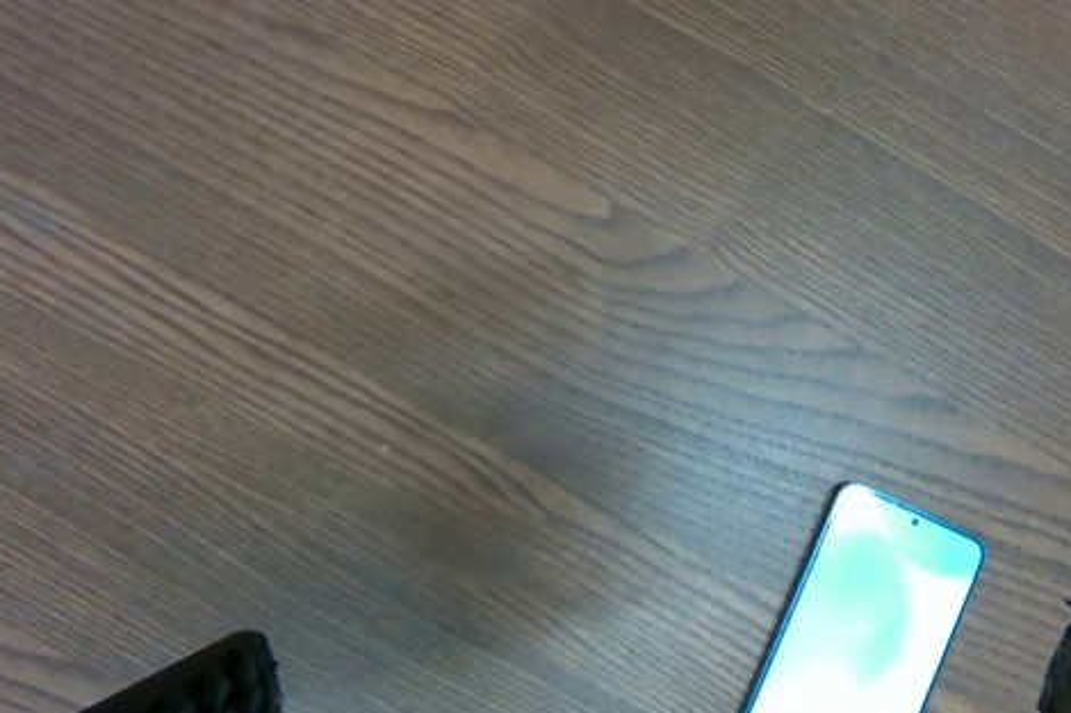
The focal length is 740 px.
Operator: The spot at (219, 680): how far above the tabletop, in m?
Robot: 0.247m
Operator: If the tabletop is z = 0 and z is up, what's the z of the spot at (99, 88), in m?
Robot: 0.000m
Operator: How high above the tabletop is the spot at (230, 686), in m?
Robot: 0.245m
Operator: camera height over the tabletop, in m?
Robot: 0.333m
